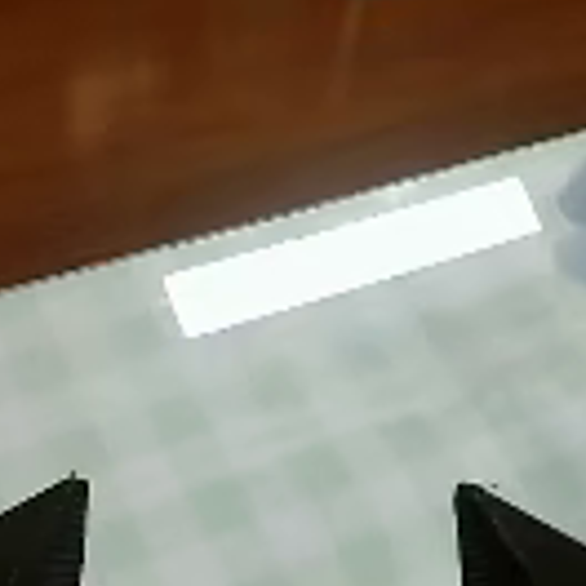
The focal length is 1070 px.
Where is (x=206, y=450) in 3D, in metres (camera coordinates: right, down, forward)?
(-0.061, 0.112, 0.752)

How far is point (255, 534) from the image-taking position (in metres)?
0.715

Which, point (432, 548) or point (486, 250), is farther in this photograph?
point (486, 250)

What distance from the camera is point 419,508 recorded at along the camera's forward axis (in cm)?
74.5

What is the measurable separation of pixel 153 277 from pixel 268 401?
5.69 inches

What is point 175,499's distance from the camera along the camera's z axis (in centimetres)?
72.5

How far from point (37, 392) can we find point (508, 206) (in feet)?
1.449

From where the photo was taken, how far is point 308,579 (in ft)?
2.296

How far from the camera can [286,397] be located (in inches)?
31.10

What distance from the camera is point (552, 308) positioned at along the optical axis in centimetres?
88.0

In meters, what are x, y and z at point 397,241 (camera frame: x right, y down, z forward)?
(0.088, -0.043, 0.904)

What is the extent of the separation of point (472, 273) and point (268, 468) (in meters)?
0.261

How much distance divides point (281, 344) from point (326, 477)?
11.9 cm

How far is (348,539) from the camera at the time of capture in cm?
72.3

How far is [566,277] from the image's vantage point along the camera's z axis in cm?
90.3

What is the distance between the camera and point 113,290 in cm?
83.3

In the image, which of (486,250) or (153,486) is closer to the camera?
(153,486)

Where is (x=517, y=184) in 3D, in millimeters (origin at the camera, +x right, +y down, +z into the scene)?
(201, -98, 968)

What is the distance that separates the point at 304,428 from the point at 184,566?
0.139 metres

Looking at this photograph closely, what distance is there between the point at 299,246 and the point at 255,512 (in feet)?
0.822

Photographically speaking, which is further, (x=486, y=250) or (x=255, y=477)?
(x=486, y=250)
